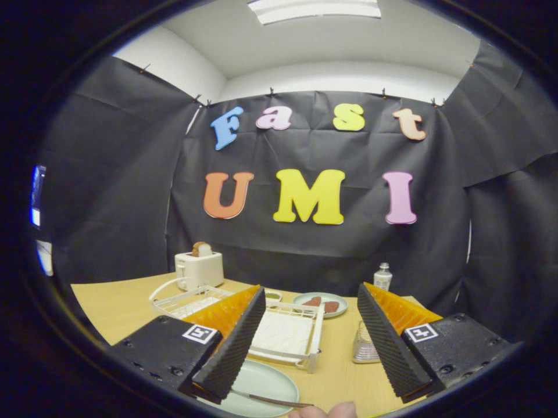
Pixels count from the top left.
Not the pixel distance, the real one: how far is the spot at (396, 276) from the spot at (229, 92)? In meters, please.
1.940 m
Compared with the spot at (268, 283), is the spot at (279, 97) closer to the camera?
nope
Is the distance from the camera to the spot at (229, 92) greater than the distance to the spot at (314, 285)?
yep
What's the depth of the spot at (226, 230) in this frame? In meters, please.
0.934 m
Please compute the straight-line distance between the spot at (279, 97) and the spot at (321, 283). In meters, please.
1.282 m
